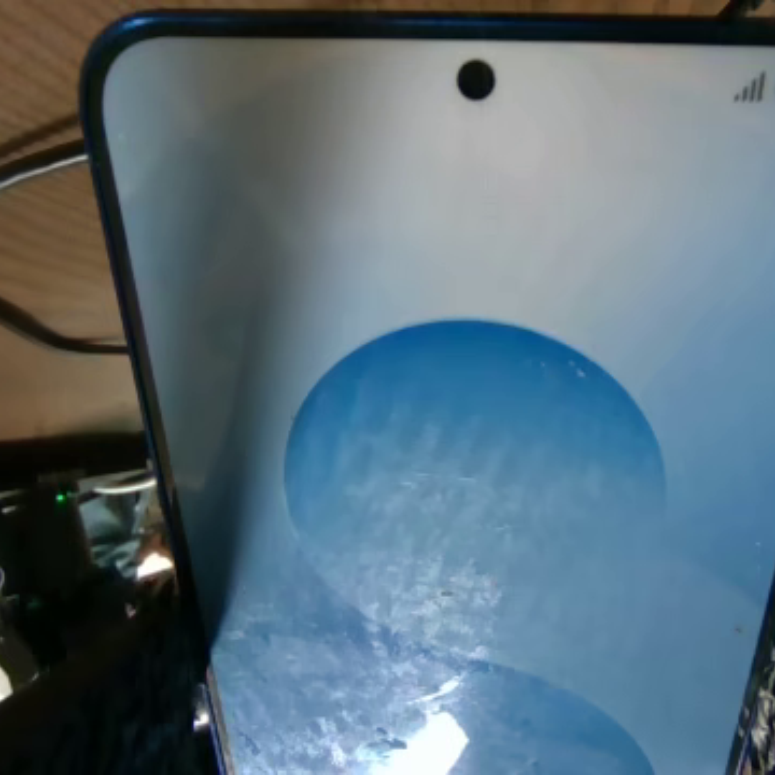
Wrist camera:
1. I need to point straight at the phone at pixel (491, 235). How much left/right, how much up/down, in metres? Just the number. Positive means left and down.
[-0.002, -0.055]
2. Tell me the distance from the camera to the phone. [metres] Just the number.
0.070
